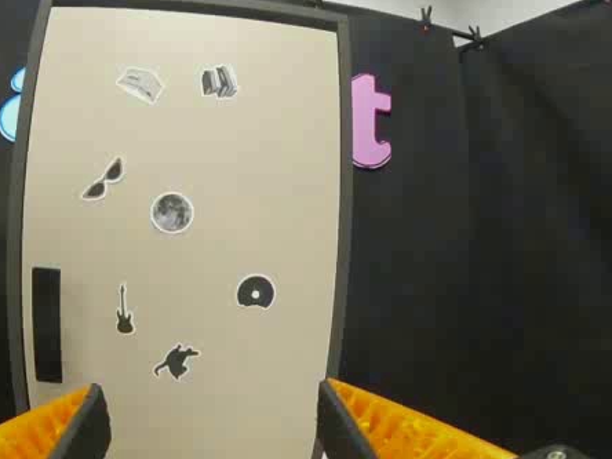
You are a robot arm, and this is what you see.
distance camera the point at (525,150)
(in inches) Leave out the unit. 47.8
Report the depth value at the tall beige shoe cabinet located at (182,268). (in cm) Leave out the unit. 45.6
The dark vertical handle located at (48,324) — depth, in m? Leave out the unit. 0.402
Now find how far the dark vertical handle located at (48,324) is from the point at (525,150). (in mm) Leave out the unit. 1284
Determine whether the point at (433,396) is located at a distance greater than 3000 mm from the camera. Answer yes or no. no
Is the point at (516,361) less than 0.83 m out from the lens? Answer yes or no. no
